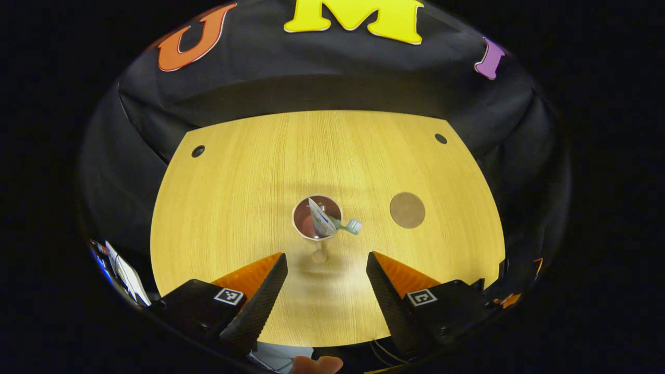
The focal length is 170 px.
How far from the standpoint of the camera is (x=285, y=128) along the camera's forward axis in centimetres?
43.4

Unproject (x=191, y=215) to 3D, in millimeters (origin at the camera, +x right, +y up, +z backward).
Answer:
(-333, -66, -288)

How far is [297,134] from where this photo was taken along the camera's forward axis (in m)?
0.420

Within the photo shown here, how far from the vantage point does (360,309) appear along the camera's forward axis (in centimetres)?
22.6

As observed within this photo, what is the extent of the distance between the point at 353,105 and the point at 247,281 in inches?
21.87

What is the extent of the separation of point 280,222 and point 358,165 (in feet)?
0.719

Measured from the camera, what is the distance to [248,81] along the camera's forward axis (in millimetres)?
327

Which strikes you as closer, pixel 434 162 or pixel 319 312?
pixel 319 312

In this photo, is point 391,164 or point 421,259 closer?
point 421,259

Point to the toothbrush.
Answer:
[349, 225]

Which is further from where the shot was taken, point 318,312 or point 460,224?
point 460,224

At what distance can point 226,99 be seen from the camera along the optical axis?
1.189 ft

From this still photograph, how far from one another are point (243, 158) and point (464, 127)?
87.5 centimetres

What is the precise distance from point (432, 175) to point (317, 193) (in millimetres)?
294

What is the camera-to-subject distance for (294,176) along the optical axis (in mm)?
353

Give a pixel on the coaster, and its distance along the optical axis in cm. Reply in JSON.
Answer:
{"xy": [407, 210], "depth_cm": 32.5}

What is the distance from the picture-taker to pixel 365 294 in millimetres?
243

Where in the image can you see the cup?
[305,223]

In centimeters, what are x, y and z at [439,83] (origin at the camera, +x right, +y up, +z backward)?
(36.7, 41.2, -35.4)

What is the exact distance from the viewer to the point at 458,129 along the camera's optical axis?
0.547 metres
